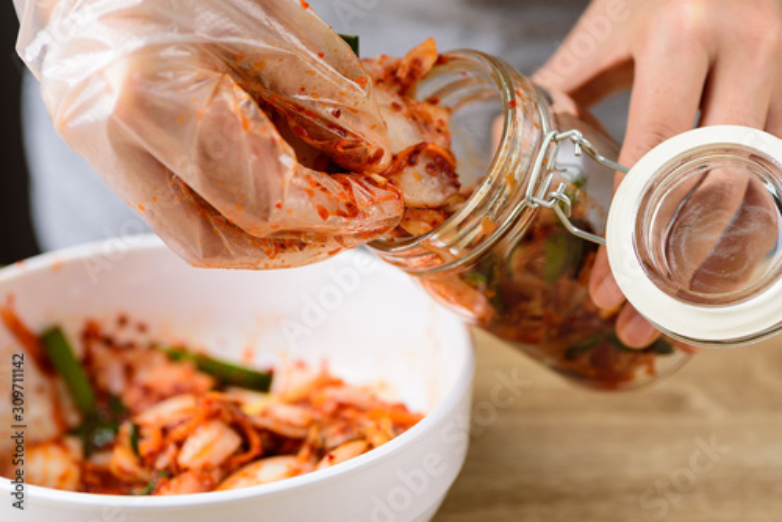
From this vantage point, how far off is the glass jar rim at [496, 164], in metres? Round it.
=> Approximately 0.39 m.
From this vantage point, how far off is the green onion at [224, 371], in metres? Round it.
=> Approximately 0.53 m.
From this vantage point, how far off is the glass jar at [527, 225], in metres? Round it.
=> Approximately 0.41 m.
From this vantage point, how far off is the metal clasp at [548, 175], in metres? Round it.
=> Approximately 0.40 m.
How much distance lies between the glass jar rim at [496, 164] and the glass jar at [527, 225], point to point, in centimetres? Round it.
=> Estimated: 3 cm.
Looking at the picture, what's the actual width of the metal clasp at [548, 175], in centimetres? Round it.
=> 4 cm, roughly.
